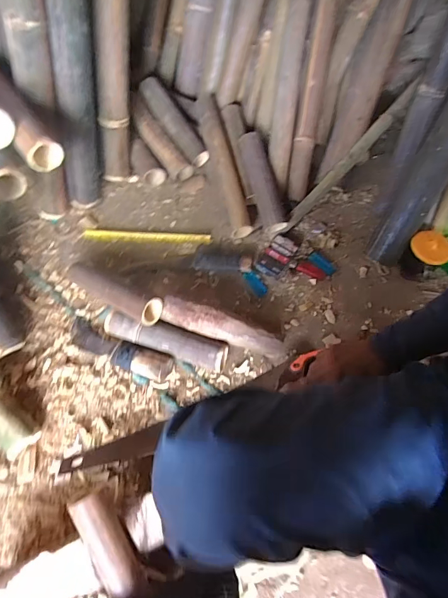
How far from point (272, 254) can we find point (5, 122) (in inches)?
20.81

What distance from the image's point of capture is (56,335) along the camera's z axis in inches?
29.85

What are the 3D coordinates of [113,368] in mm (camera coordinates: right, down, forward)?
(-209, 133, 717)

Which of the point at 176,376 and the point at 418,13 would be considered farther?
the point at 418,13

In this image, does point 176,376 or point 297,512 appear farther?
point 176,376

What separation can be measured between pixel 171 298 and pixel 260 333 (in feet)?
0.61

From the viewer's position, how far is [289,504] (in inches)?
10.35

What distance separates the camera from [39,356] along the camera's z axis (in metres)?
0.74

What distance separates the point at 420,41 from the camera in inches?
33.54

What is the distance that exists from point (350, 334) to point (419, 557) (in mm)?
430

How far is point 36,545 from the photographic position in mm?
589

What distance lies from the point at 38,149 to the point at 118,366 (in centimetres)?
40.0

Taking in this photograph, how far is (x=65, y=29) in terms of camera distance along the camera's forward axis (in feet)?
2.10

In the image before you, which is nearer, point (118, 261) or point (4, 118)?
point (4, 118)

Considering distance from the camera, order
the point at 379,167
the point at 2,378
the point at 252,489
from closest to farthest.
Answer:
the point at 252,489
the point at 2,378
the point at 379,167

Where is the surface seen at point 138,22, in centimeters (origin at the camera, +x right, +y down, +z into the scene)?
(-19.8, -65.0, 88.7)

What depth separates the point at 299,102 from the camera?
2.652 ft

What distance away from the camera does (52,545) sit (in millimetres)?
581

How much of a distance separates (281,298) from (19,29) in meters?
0.66

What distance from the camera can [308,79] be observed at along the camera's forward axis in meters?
0.79

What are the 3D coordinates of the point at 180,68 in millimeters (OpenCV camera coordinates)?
(-119, -639, 1042)

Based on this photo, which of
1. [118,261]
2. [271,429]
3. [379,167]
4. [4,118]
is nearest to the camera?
[271,429]

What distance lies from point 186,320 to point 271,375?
7.46 inches
